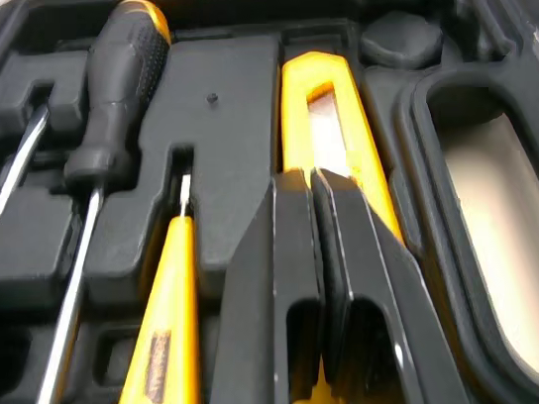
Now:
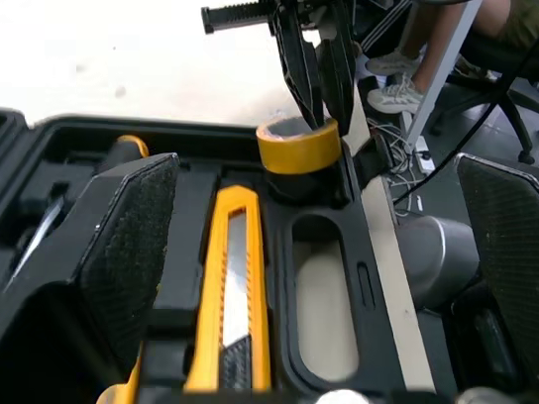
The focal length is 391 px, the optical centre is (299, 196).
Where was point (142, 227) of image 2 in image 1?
on the gripper
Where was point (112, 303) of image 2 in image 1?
on the gripper
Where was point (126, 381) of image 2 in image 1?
on the gripper
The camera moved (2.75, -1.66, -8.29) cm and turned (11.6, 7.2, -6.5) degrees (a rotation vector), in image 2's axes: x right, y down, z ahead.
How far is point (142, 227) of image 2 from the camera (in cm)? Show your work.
Same point in image 1: it moves with the camera, so can't triangulate
Depth ≈ 7.6 cm
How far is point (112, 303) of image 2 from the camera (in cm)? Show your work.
Same point in image 1: it moves with the camera, so can't triangulate
Depth ≈ 6.4 cm
